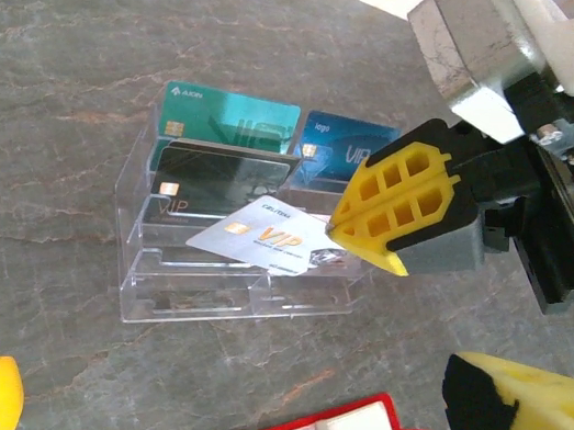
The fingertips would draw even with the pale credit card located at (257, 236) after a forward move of 0.131 m.
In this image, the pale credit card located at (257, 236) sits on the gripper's right.
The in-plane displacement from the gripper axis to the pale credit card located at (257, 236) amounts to 0.014 m to the right and 0.036 m down.
